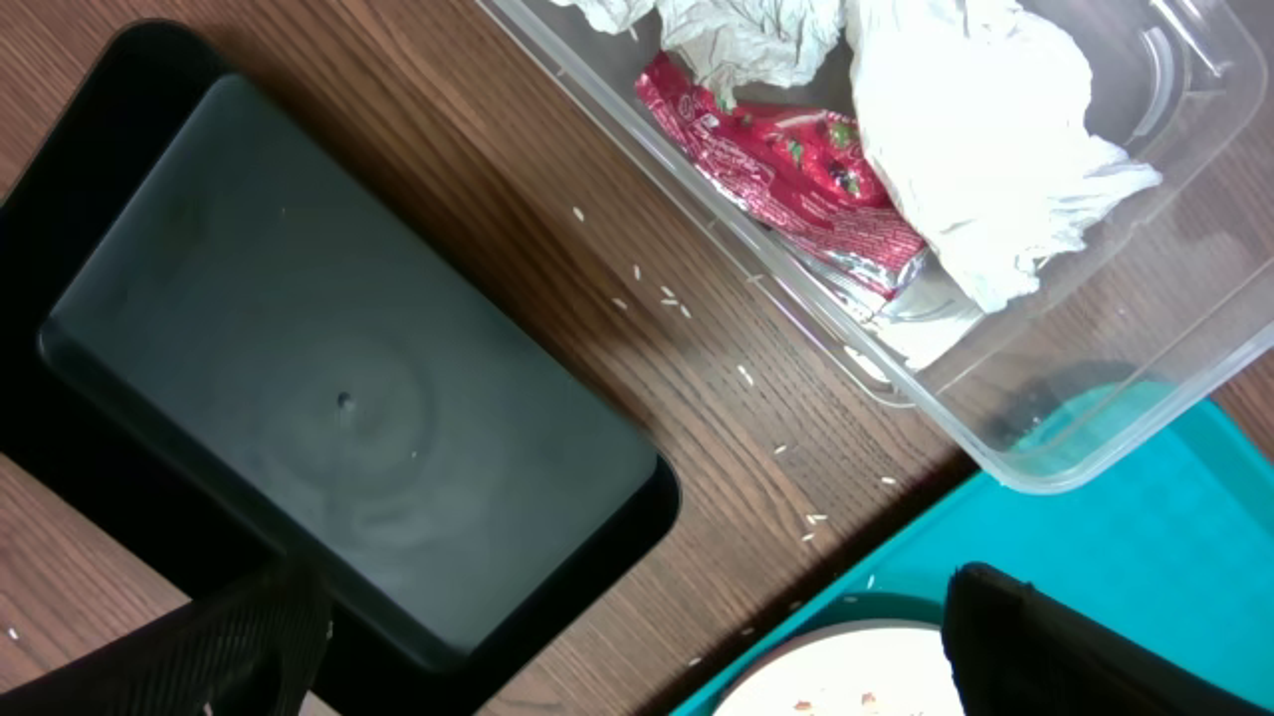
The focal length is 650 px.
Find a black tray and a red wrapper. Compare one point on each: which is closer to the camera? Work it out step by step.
Black tray: pixel (196, 537), depth ≈ 29.7 cm
Red wrapper: pixel (777, 152), depth ≈ 23.5 cm
Compare the depths: 23.5 < 29.7
Closer: red wrapper
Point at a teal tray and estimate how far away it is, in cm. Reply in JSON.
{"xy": [1143, 547], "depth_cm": 29.1}
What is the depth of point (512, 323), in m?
0.282
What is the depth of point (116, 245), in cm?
28.3
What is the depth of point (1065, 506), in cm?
28.8
